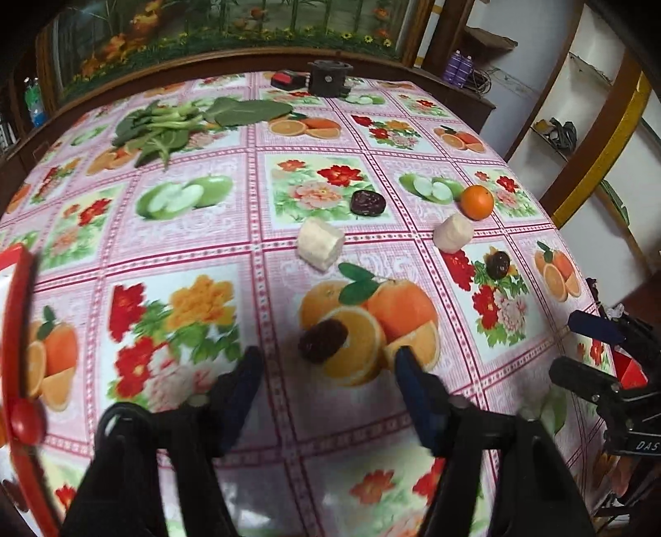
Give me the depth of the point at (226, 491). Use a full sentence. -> The range from the camera to the point at (226, 491) is 9 centimeters.
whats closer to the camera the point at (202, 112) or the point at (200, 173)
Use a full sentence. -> Comparing the point at (202, 112) with the point at (200, 173), the nearer to the camera is the point at (200, 173).
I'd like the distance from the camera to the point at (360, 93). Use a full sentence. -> Measured from the camera, the point at (360, 93) is 36 centimeters away.
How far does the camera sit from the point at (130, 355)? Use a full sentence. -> Measured from the camera, the point at (130, 355) is 11 centimeters away.
